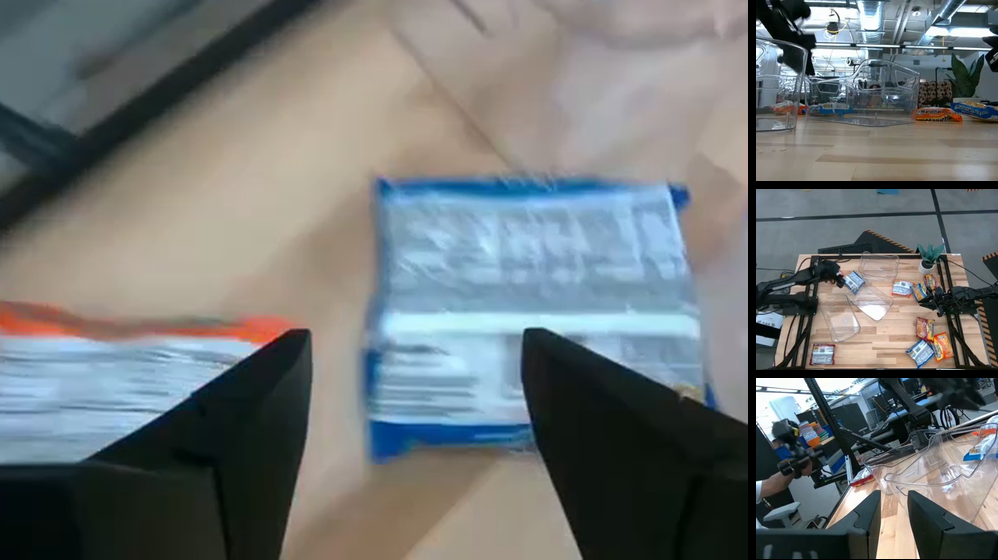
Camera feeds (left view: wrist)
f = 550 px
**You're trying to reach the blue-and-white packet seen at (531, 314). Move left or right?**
Right, that's it.

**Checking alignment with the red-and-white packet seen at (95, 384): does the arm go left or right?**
left

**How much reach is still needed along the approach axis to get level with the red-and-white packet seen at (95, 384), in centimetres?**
Approximately 8.7 cm.

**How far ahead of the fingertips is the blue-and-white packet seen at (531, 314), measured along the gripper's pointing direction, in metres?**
Around 0.087 m to go.

